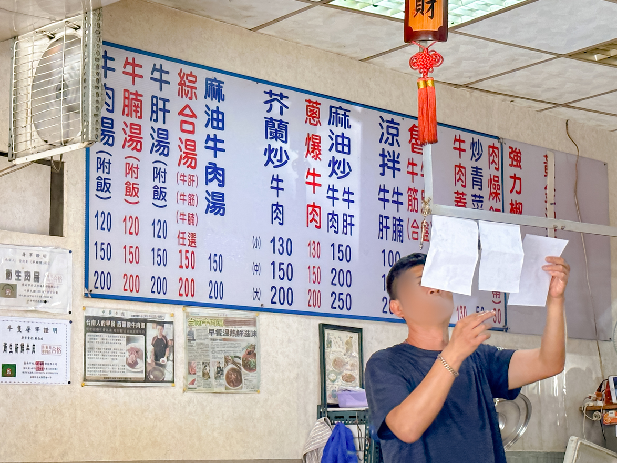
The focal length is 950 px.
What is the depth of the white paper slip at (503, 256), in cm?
335.9
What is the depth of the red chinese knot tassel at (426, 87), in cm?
336.9
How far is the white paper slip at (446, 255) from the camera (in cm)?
320.3
